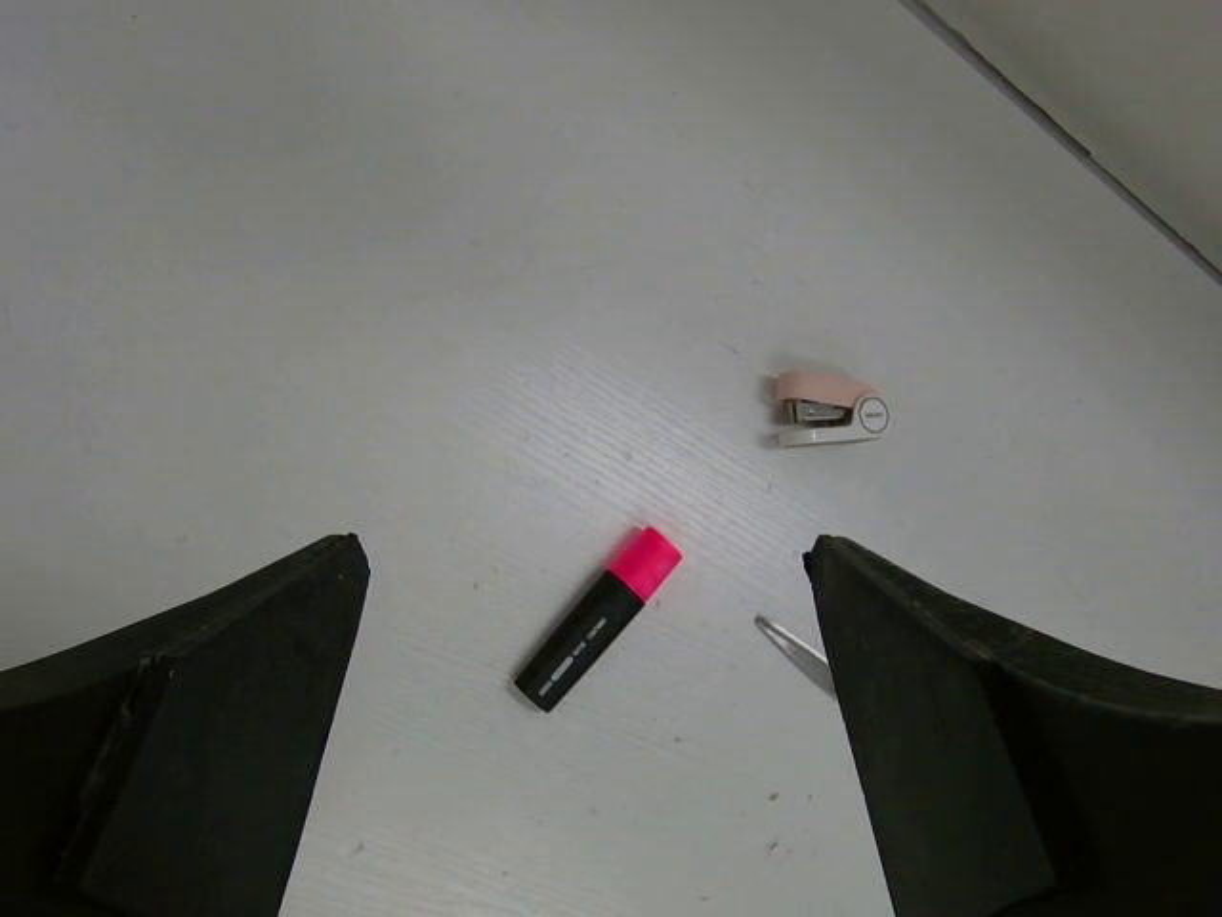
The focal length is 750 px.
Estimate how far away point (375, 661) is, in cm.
34.5
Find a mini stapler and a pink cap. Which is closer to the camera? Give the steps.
Mini stapler: pixel (833, 409), depth: about 42.1 cm
Pink cap: pixel (646, 562), depth: about 38.1 cm
Depths: 38.1 < 42.1
Closer to the camera: pink cap
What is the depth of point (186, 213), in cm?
32.8
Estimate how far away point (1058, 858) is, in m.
0.070
